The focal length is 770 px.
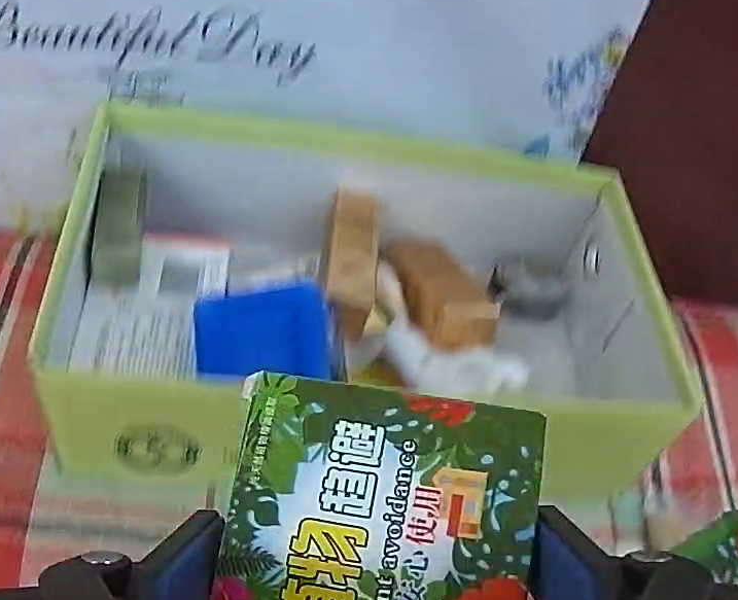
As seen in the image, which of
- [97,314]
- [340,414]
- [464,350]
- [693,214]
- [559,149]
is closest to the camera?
[340,414]

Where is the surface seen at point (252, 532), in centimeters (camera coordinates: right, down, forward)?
(-2.1, 4.1, 13.0)

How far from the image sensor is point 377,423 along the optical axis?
13.5 cm

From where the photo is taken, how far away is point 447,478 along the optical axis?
131 mm

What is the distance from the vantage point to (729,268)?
18.97 inches

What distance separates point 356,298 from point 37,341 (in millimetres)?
148

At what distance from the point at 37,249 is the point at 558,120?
29.3 centimetres

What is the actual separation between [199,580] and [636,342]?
295mm

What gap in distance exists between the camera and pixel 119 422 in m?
0.283

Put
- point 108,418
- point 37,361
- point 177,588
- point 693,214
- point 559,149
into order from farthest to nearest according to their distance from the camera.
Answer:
point 693,214, point 559,149, point 108,418, point 37,361, point 177,588

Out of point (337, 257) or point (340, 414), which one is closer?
point (340, 414)

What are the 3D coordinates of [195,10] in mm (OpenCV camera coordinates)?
(-79, -132, 326)

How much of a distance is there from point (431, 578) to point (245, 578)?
0.033m

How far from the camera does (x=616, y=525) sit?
14.44 inches

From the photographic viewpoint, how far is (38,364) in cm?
25.4

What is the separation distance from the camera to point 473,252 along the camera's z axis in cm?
44.5

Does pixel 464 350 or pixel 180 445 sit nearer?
pixel 180 445

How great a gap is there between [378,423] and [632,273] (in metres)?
0.276

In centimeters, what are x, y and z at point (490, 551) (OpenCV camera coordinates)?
(2.1, 4.3, 12.6)

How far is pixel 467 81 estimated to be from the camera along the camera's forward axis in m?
0.367

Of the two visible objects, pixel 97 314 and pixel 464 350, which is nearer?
pixel 97 314

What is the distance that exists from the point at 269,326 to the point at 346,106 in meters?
0.131

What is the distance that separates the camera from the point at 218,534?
0.130 meters
